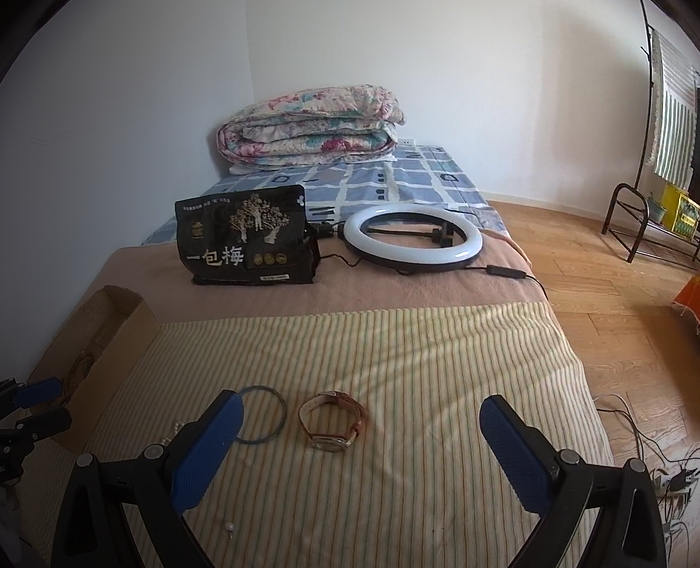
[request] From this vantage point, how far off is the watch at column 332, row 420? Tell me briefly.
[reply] About 25.3 cm.
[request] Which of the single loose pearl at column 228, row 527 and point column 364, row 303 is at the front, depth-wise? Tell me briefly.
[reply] The nearer one is the single loose pearl at column 228, row 527.
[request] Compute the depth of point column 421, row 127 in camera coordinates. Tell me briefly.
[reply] Maybe 134.0 cm.
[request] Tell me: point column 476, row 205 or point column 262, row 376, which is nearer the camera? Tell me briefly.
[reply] point column 262, row 376
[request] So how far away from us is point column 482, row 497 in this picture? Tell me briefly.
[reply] It's 17.4 cm away.
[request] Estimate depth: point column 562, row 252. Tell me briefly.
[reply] Its depth is about 107.8 cm.
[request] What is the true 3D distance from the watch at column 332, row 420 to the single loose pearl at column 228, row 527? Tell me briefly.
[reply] That's roughly 15.0 cm.
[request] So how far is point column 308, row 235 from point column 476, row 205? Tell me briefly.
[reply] Estimated: 50.0 cm.
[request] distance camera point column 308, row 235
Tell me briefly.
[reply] About 40.4 cm from the camera.
